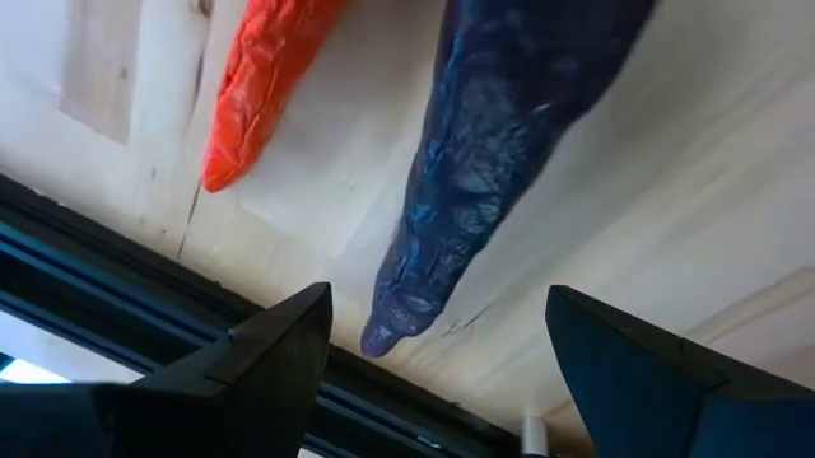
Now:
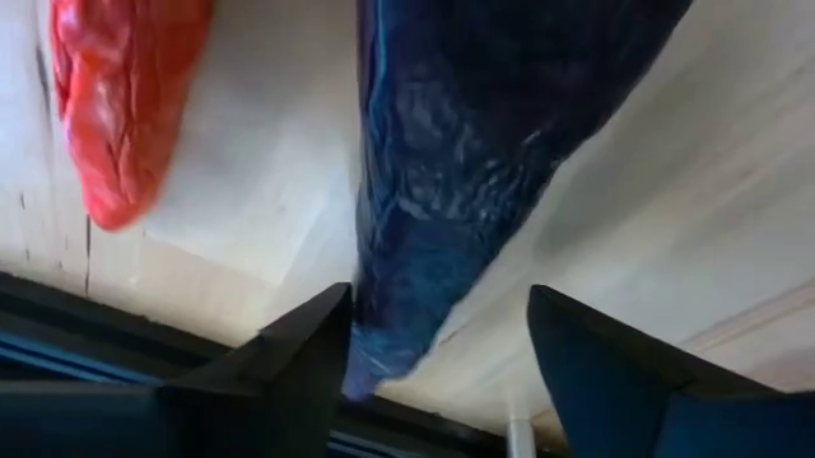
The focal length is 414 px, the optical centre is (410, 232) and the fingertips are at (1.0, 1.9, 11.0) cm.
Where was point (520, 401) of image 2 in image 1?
[534, 396]
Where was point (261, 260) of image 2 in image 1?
[325, 233]
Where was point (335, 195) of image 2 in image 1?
[393, 179]
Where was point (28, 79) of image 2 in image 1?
[188, 79]
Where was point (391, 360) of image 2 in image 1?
[414, 315]
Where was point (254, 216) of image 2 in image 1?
[326, 194]
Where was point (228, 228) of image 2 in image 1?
[304, 203]
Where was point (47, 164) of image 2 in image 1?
[181, 143]
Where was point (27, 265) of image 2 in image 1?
[139, 230]
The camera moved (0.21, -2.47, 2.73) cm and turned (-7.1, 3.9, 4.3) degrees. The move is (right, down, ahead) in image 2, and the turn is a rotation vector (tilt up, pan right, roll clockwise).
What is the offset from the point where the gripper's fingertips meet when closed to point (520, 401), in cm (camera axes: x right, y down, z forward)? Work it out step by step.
Same point in image 1: (534, 396)
Lens distortion: small
Corrected for the turn = (534, 396) rotated by (7.1, -3.9, -4.3) degrees = (509, 329)
Disparity in y = 329 - 401 = -72 px
Pixels from centre = 329 - 232 = 97 px
Depth = (focal length * move down - pixels from centre * move ahead) / disparity = (414 * (-2.47) - 97 * 2.73) / (-72) = (-1022.58 - 264.81) / (-72) = -1287.39 / (-72) = 17.9 cm
Right of the camera = (x - centre x) * depth / focal length = (520 - 410) * 17.9 / 414 = 4.8 cm
Down from the camera = (y - centre y) * depth / focal length = (401 - 232) * 17.9 / 414 = 7.3 cm
From the fingertips = (right, down, depth) - fingertips = (4.8, 7.3, 17.9) - (1.0, 1.9, 11.0) = (3.8, 5.4, 6.9) cm
Between the fingers? no
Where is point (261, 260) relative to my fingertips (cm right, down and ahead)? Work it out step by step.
Same point in image 1: (325, 233)
Lens distortion: small
Corrected for the turn = (325, 233) rotated by (7.1, -3.9, -4.3) degrees = (293, 189)
Disparity in y = 189 - 260 = -71 px
Pixels from centre = 189 - 232 = -43 px
Depth = (focal length * move down - pixels from centre * move ahead) / disparity = (414 * (-2.47) - (-43) * 2.73) / (-71) = (-1022.58 - (-117.39)) / (-71) = -905.19 / (-71) = 12.7 cm
Right of the camera = (x - centre x) * depth / focal length = (261 - 410) * 12.7 / 414 = -4.6 cm
Down from the camera = (y - centre y) * depth / focal length = (260 - 232) * 12.7 / 414 = 0.9 cm
From the fingertips = (right, down, depth) - fingertips = (-4.6, 0.9, 12.7) - (1.0, 1.9, 11.0) = (-5.6, -1.0, 1.7) cm
Between the fingers? no
